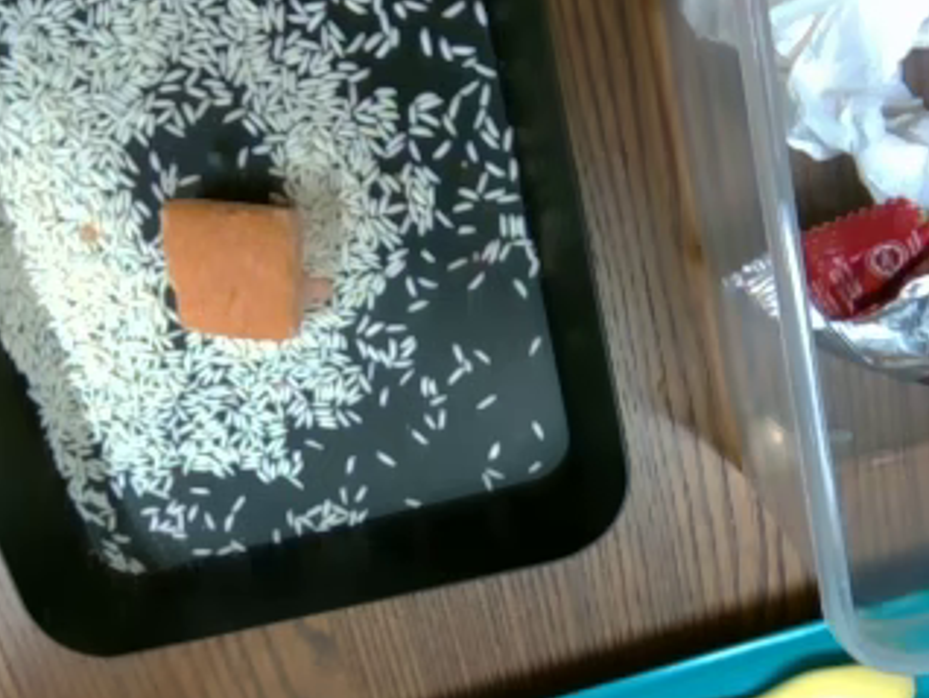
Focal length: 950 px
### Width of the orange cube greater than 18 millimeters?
Yes.

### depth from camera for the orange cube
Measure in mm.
~264 millimeters.

